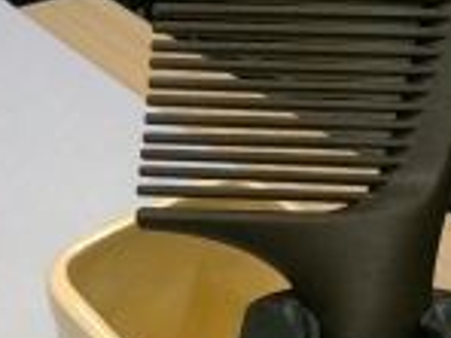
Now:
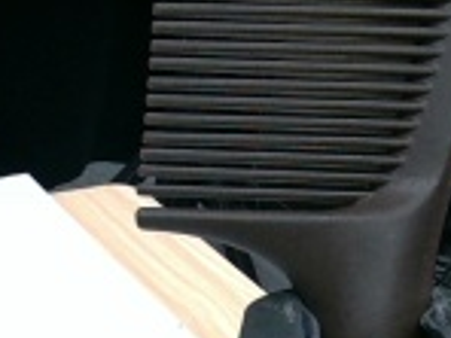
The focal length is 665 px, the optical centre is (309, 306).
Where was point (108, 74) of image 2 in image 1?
out of view
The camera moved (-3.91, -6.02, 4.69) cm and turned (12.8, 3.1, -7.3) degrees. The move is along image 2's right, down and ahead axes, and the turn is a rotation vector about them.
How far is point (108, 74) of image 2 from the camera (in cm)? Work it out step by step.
Same point in image 1: out of view, so can't triangulate
Depth: about 130.6 cm
